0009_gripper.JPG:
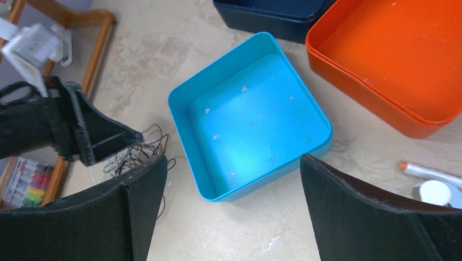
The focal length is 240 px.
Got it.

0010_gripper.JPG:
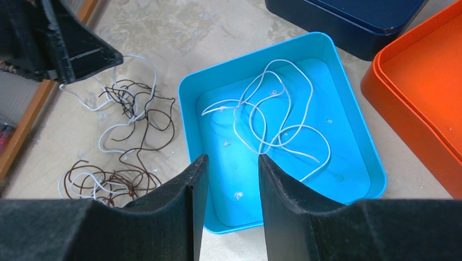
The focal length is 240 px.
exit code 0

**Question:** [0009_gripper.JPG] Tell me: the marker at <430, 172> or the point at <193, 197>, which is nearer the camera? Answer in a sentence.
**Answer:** The marker at <430, 172> sits closer.

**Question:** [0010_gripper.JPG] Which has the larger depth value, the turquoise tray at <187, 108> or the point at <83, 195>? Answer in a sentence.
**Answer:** The point at <83, 195> is further.

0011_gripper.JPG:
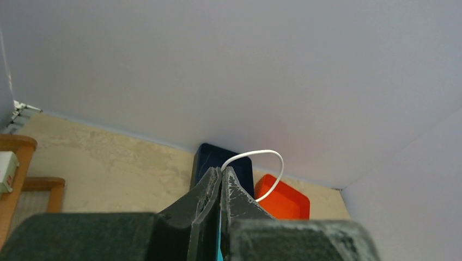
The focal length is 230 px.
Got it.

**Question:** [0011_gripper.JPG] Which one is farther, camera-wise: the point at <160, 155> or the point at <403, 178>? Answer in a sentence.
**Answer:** It's the point at <403, 178>.

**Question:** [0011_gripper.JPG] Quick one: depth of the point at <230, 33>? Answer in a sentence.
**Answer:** It's roughly 516 millimeters from the lens.

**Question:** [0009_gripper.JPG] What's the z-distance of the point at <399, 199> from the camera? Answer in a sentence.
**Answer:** I'd say 77 millimeters.

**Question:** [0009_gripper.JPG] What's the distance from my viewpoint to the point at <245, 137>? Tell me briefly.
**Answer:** Estimated at 360 millimeters.

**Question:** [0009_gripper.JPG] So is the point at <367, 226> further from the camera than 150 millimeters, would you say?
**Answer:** No.

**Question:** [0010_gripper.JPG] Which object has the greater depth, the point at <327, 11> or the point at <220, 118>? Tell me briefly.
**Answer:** Looks like the point at <220, 118>.

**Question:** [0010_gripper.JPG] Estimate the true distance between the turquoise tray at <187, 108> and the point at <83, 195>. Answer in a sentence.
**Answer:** My estimate is 213 millimeters.

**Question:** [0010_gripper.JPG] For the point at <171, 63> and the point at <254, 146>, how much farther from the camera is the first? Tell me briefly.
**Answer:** Roughly 66 millimeters.

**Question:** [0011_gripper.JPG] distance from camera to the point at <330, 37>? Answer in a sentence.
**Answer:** I'd estimate 533 millimeters.

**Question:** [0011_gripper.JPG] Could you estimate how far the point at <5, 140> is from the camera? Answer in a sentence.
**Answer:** It's 376 millimeters away.

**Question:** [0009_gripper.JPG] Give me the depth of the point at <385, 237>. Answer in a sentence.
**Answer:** I'd estimate 65 millimeters.

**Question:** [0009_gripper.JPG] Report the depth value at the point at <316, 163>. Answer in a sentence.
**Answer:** That's 122 millimeters.

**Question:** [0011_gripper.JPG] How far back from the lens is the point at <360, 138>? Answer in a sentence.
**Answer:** It's 790 millimeters away.

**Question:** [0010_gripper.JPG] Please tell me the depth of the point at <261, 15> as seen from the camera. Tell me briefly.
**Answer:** Depth: 345 millimeters.

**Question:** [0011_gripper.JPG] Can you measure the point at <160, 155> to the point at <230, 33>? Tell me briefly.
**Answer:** Around 411 millimeters, point to point.

